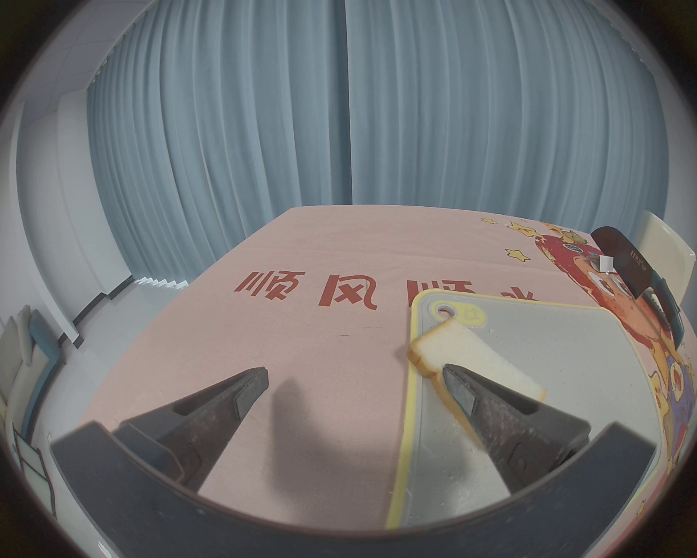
<question>Could you estimate how far pixel (227, 368) is from the camera?</question>
<answer>10.6cm</answer>
<question>From the camera, how far is pixel (501, 209)?</question>
<answer>77.0cm</answer>
<question>quick check: pixel (261, 316) or pixel (443, 115) closer to cam?</question>
<answer>pixel (261, 316)</answer>
<question>Which of pixel (387, 280) and pixel (376, 110) is at the greater distance from the camera?</question>
<answer>pixel (376, 110)</answer>
<question>Is the gap between the camera and pixel (276, 112) smaller than 30cm?</question>
<answer>no</answer>
<question>How far apart are pixel (227, 368) and pixel (443, 115) in real space, point to point?</question>
<answer>102.7cm</answer>
